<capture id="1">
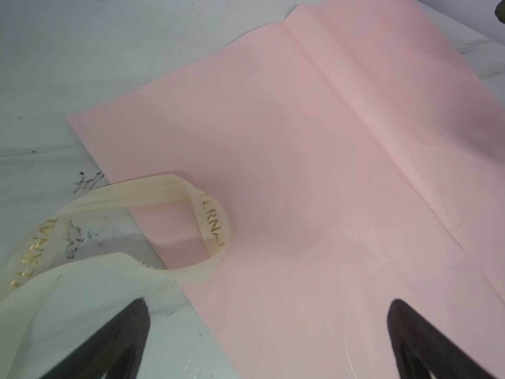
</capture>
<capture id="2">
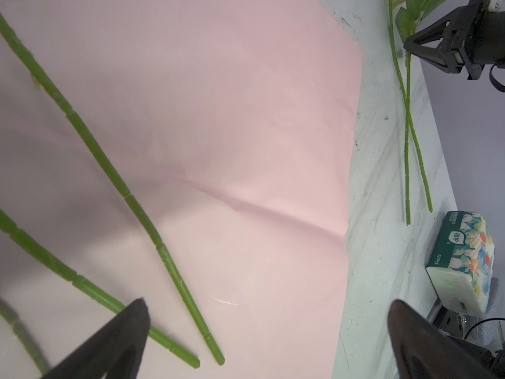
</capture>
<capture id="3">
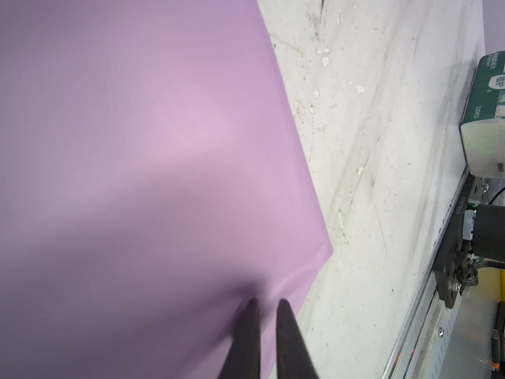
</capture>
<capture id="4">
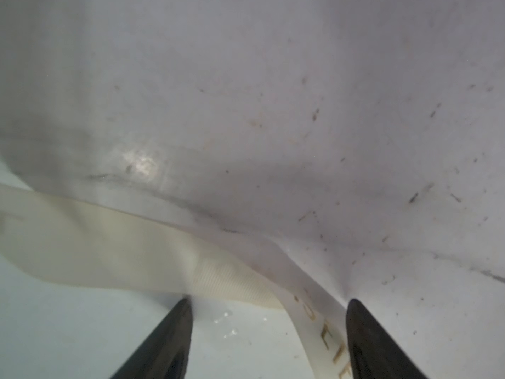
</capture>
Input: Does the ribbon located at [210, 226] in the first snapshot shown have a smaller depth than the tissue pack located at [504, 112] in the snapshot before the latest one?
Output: yes
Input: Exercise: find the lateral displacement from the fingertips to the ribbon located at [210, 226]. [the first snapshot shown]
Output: left 5.2 centimeters
